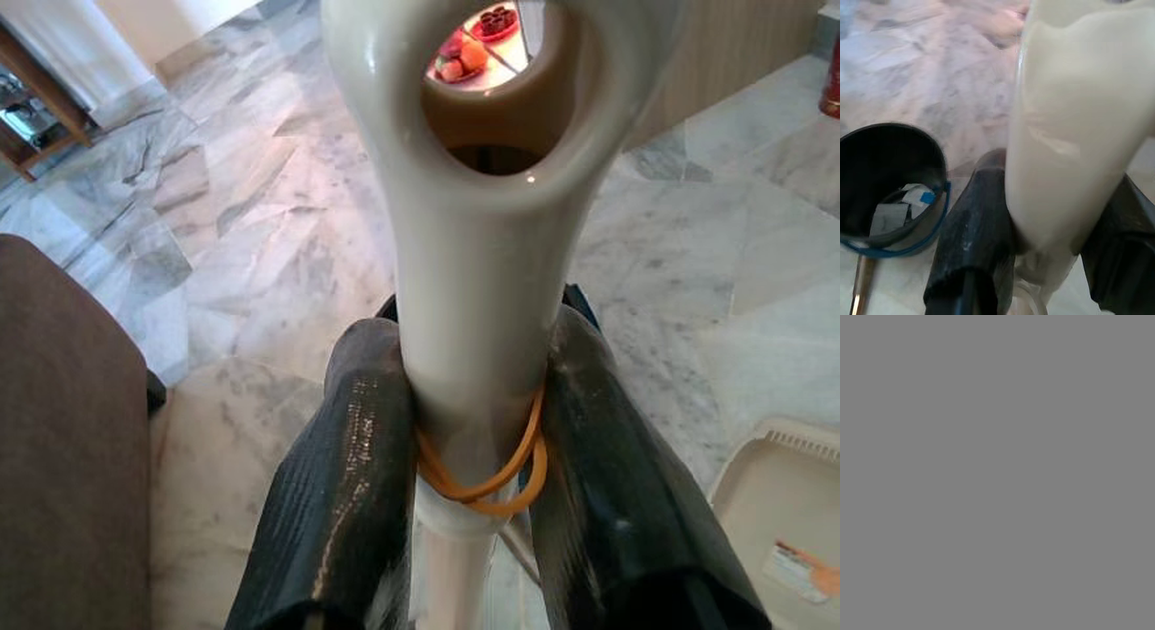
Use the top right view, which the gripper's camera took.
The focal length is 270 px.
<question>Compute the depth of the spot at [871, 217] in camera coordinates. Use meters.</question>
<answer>0.778</answer>
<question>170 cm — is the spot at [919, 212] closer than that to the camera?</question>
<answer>Yep</answer>
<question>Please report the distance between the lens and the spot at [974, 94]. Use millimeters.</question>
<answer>1091</answer>
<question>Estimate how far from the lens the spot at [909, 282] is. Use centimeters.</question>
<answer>71.1</answer>
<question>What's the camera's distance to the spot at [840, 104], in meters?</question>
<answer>1.006</answer>
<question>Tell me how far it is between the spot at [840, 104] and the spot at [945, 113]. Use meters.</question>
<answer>0.402</answer>
